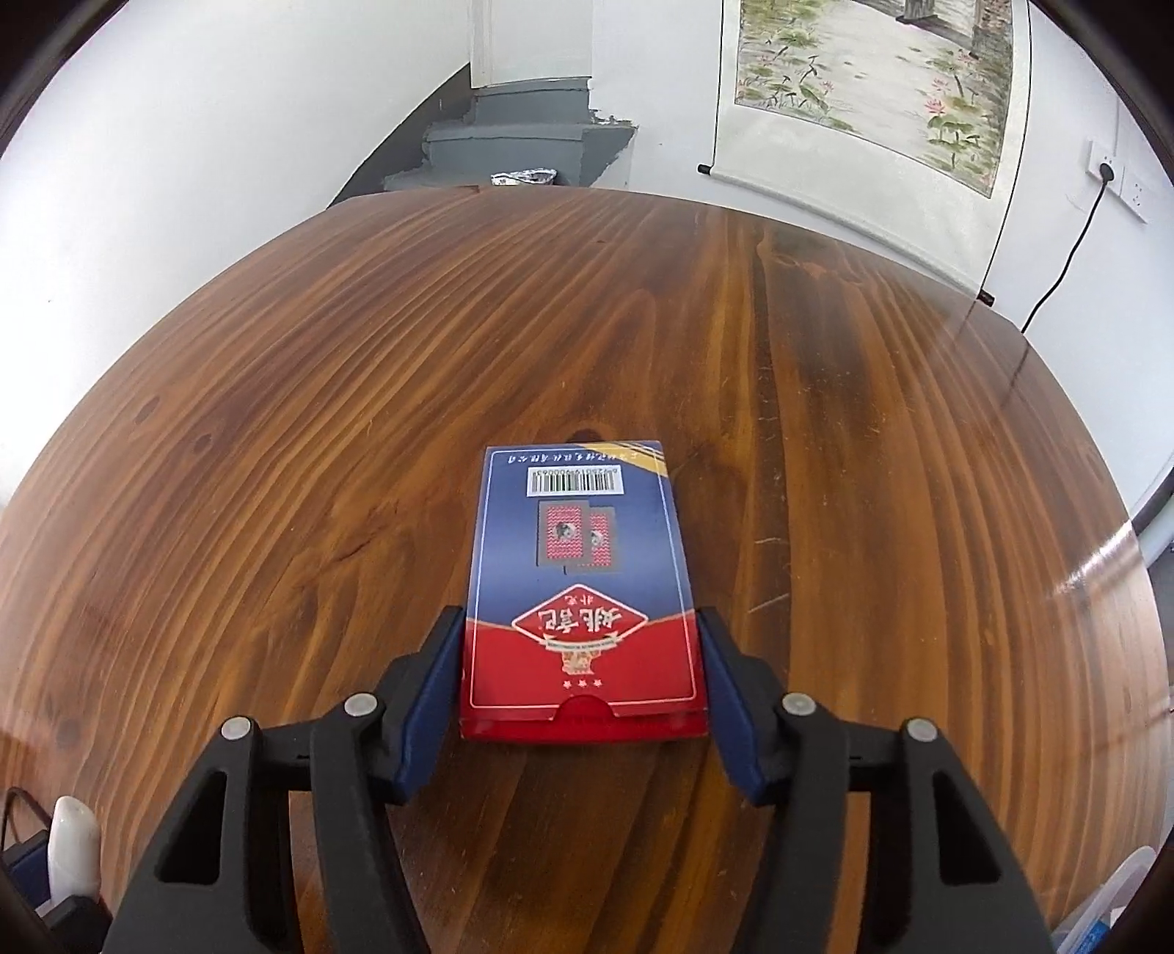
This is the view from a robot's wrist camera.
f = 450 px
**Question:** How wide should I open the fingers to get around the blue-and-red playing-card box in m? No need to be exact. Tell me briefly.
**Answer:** Looks like 0.05 m.

